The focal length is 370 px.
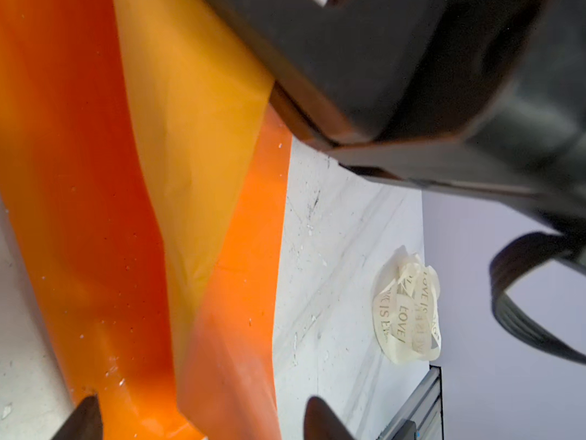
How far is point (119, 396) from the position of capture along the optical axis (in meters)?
0.14

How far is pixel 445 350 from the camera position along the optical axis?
74.0cm

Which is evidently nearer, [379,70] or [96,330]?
[379,70]

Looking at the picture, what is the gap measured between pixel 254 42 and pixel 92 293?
109mm

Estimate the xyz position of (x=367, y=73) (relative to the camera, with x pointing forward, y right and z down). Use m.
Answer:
(0.067, 0.012, -0.024)

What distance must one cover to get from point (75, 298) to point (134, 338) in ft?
0.11

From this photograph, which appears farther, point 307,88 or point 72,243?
point 72,243

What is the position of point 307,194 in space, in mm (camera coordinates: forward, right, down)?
(307, 8, -20)

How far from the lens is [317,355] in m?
0.32

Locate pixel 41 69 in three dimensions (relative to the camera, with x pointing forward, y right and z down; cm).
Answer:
(11.2, -8.8, -5.0)

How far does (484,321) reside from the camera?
2.341 feet

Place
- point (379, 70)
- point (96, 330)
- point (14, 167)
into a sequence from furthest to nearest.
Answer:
point (96, 330)
point (14, 167)
point (379, 70)

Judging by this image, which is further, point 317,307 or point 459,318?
point 459,318

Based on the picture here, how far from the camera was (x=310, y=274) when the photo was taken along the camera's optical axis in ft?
1.01

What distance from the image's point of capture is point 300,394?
0.944 ft

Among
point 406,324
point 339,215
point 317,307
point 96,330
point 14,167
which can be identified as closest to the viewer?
point 14,167

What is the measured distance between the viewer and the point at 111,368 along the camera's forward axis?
0.14 m

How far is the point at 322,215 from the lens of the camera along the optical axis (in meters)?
0.33

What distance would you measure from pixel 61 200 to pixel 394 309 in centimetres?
42.2

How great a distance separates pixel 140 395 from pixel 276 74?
0.14m

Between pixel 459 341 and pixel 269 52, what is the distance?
29.54 inches

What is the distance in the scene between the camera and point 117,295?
0.460 feet

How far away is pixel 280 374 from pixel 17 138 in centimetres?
21.7
